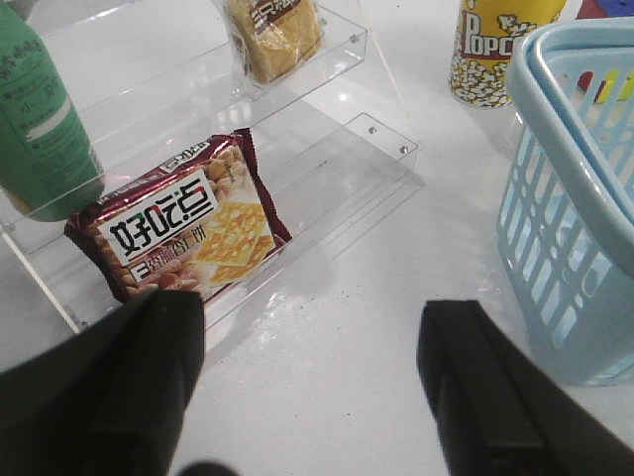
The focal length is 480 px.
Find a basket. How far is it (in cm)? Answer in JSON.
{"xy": [580, 59], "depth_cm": 35.5}
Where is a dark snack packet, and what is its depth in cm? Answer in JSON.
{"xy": [194, 225], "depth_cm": 36.0}
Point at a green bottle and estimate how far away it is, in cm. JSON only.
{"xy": [50, 166], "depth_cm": 31.6}
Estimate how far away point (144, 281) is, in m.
0.349
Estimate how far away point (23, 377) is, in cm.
7.5
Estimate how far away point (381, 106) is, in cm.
59.4
